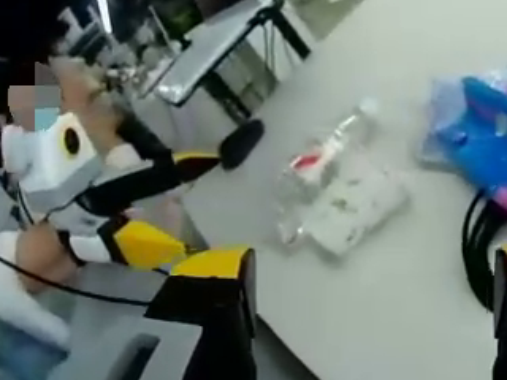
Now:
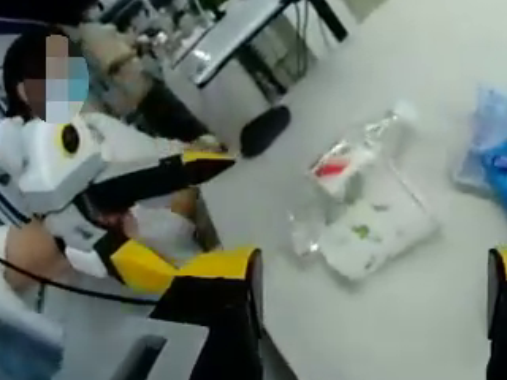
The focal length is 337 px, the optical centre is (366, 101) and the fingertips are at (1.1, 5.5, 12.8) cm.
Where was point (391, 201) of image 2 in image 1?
[363, 175]
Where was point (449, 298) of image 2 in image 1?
[425, 262]
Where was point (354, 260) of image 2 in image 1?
[336, 234]
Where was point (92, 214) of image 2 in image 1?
[93, 211]
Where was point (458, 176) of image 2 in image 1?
[420, 155]
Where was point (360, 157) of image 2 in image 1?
[332, 148]
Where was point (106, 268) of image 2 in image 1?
[110, 253]
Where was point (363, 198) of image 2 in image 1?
[338, 177]
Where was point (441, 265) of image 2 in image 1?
[414, 234]
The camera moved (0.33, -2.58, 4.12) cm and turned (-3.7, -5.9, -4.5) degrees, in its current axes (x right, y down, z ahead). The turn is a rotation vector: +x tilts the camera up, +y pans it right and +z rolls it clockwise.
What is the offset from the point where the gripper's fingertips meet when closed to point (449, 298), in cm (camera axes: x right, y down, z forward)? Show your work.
Match in image 1: (425, 262)
Lens distortion: too large to triangulate
Estimated depth ≈ 19.8 cm
Right of the camera ≈ 5.7 cm
Down from the camera ≈ 13.6 cm
From the fingertips = (right, down, depth) - fingertips = (5.7, 13.6, 19.8) - (1.1, 5.5, 12.8) = (4.6, 8.1, 7.0) cm
Would closing now pinch that exact spot? no
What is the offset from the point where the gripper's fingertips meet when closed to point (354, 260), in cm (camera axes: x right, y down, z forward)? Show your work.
Match in image 1: (336, 234)
Lens distortion: too large to triangulate
Estimated depth ≈ 21.9 cm
Right of the camera ≈ -0.9 cm
Down from the camera ≈ 11.3 cm
From the fingertips = (right, down, depth) - fingertips = (-0.9, 11.3, 21.9) - (1.1, 5.5, 12.8) = (-2.0, 5.8, 9.1) cm
Would closing now pinch that exact spot? no
